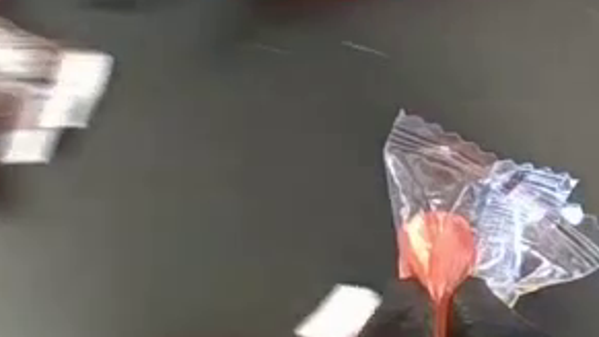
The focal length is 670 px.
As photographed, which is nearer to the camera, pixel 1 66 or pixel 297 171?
pixel 297 171

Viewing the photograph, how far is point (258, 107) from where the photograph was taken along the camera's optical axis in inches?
10.29

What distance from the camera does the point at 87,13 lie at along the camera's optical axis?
11.22 inches

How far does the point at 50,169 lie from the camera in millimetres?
285

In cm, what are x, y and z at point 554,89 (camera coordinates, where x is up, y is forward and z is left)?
(2.8, 23.0, -9.1)

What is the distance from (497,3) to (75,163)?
0.177m

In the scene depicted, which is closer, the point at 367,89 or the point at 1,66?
the point at 367,89

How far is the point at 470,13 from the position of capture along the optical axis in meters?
0.240

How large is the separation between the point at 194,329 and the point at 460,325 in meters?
0.194

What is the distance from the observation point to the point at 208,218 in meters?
0.264

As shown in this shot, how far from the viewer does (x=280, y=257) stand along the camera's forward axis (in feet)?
0.837

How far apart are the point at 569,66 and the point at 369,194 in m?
0.085

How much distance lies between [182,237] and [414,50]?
115mm

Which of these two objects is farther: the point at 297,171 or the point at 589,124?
the point at 297,171

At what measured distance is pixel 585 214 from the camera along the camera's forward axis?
222mm

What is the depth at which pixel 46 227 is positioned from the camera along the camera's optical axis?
0.933 ft

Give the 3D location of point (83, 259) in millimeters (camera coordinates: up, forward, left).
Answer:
(-37, 279, 86)

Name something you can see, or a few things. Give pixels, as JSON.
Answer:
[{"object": "clear-wrapped orange-red candy", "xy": [482, 218]}]
